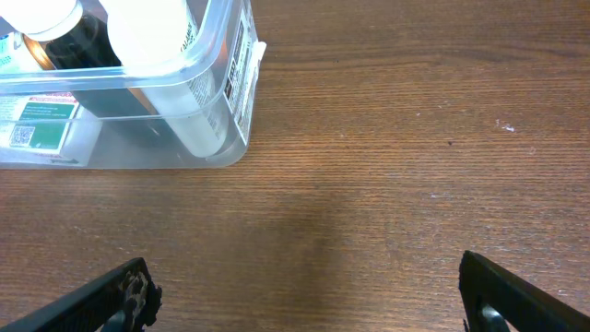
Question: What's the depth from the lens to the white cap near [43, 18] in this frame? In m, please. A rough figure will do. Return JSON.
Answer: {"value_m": 0.13}

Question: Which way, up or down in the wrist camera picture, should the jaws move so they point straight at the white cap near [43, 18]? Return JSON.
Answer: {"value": "up"}

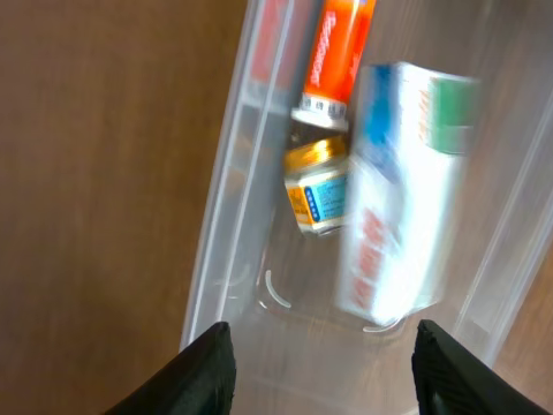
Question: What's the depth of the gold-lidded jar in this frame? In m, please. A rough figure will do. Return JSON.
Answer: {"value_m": 0.20}

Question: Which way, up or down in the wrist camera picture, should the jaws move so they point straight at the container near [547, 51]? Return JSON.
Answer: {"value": "up"}

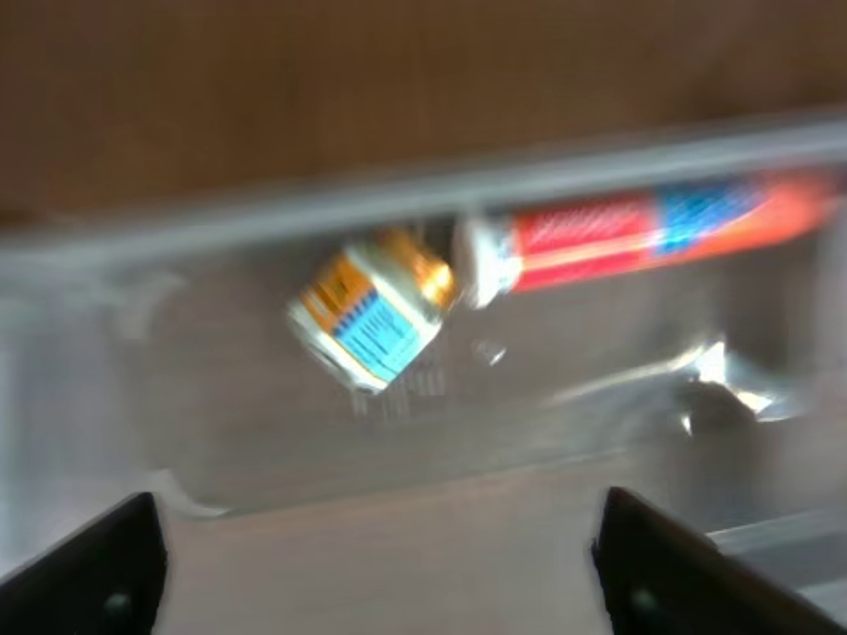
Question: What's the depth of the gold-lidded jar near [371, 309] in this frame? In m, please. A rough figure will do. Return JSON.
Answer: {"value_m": 0.21}

